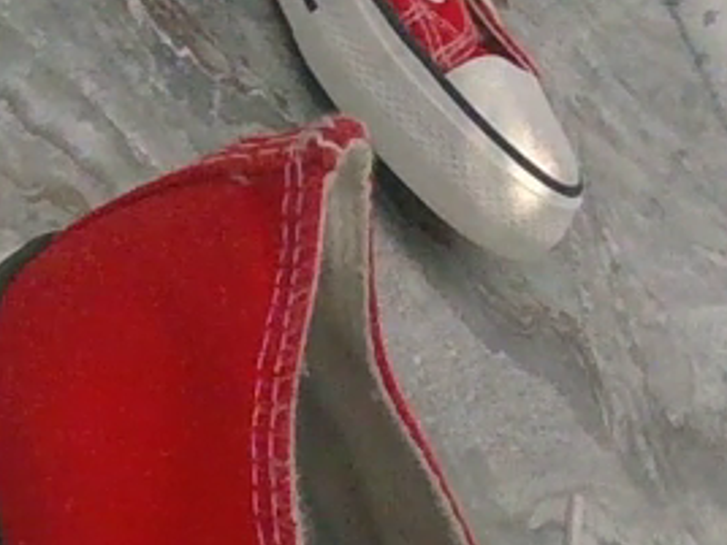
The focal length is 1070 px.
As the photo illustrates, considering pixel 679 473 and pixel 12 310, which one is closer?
pixel 12 310

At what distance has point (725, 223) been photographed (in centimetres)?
62.0

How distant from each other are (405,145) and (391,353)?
5.7 cm

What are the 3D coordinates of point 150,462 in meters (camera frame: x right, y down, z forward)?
(-0.026, 0.024, 0.134)

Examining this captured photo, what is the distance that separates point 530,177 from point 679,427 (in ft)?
0.54

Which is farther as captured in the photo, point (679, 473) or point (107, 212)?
point (679, 473)

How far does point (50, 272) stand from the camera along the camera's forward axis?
0.495 ft

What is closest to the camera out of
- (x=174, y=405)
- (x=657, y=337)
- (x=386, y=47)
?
(x=174, y=405)

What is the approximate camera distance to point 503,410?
305 millimetres

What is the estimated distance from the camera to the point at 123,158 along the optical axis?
0.23 meters

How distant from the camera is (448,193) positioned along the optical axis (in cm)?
29.2

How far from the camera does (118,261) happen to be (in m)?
0.15

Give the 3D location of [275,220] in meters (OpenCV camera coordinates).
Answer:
(-0.011, -0.006, 0.145)

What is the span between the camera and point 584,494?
0.32 meters

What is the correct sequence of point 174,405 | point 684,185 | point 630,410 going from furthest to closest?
point 684,185 > point 630,410 > point 174,405

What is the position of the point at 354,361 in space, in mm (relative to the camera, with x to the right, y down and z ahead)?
(-1, 12, 143)

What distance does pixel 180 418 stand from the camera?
13.6cm

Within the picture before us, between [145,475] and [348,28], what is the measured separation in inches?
7.28

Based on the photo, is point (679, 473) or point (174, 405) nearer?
point (174, 405)

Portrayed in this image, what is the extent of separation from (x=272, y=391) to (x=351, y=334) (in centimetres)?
1.4

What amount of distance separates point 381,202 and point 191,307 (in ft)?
0.55

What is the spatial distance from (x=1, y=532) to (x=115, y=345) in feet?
0.09

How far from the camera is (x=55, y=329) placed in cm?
14.4
